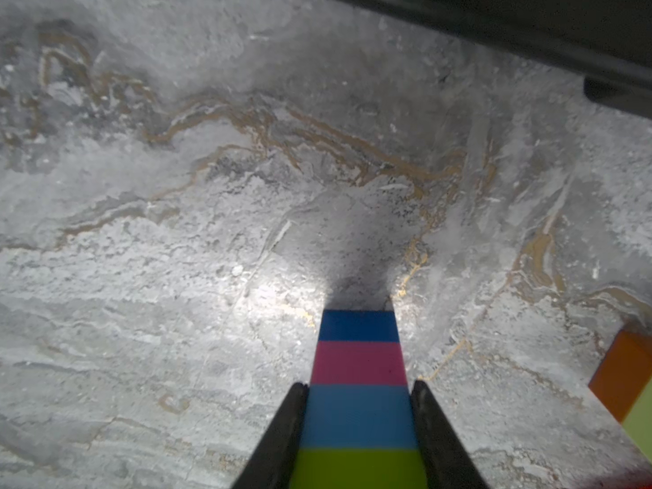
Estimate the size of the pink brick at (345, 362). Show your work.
True span: about 2.8 cm
Opposite edges: (314, 361), (403, 364)
Span in the image = sqrt((403 - 314)^2 + (364 - 361)^2) = 89 px
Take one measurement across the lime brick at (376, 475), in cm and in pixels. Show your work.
True span: about 2.9 cm
Opposite edges: (292, 475), (425, 475)
Span in the image = 425 - 292 = 133 px
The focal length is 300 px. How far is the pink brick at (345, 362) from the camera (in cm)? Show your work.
Depth = focal length * true span / span in the image = 300 * 2.8 / 89 = 9.4 cm
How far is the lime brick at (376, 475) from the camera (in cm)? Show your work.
Depth = focal length * true span / span in the image = 300 * 2.9 / 133 = 6.5 cm
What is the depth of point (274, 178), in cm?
10.1
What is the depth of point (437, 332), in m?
0.123
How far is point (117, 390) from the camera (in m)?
0.129
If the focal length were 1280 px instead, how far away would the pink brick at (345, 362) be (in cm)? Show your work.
Depth = focal length * true span / span in the image = 1280 * 2.8 / 89 = 40.3 cm
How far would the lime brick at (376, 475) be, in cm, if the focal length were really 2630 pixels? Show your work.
Depth = focal length * true span / span in the image = 2630 * 2.9 / 133 = 57.3 cm
